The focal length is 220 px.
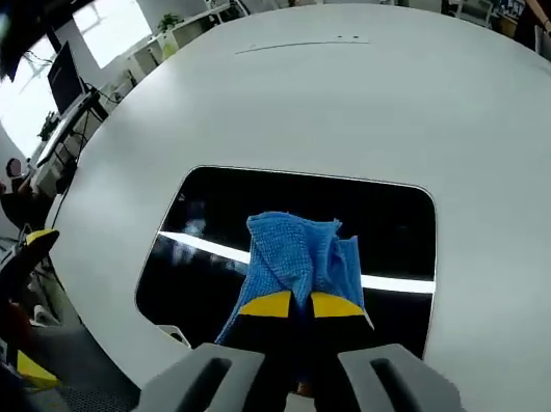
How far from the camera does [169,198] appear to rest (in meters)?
0.22

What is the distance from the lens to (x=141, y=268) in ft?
0.60

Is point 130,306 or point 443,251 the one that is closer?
point 443,251

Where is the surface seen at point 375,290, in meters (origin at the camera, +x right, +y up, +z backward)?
(0.062, -0.054, -0.120)

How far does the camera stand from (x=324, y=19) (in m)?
0.48

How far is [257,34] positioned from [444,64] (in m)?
0.52

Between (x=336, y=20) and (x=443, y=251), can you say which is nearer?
(x=443, y=251)

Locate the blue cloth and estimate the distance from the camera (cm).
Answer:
(296, 258), 11.4 cm

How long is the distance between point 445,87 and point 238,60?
401mm

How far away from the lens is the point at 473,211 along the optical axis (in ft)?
0.41

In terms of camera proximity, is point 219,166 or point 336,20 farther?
point 336,20

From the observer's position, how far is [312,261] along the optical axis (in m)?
0.11

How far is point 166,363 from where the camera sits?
0.424 ft

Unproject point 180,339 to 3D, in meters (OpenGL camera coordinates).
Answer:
(-0.075, -0.104, -0.135)

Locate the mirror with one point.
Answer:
(296, 228)

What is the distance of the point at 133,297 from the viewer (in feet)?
0.55

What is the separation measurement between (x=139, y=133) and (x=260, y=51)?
12.20 inches

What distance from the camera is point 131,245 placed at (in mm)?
201

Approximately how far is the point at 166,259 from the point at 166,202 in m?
0.07
